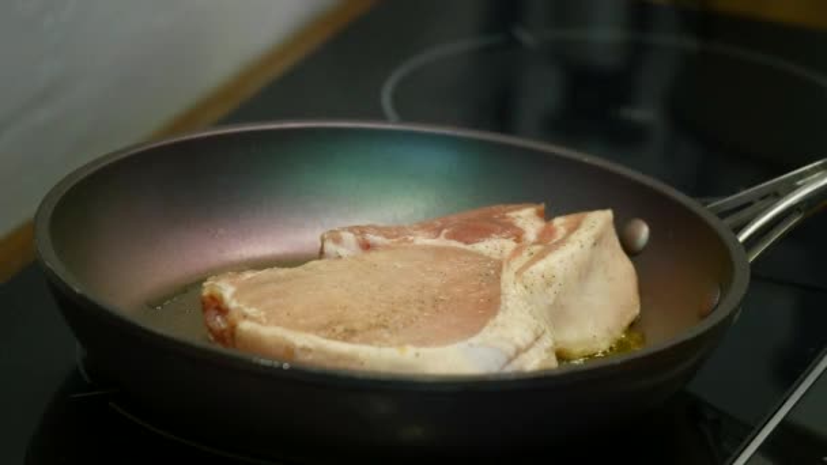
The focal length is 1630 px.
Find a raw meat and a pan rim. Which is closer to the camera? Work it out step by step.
Raw meat: at (440, 294), depth ~ 68.2 cm
Pan rim: at (366, 375), depth ~ 57.4 cm
Depths: 57.4 < 68.2
Closer to the camera: pan rim
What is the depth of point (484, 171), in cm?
83.0
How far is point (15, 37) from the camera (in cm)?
77.9
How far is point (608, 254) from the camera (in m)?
0.75
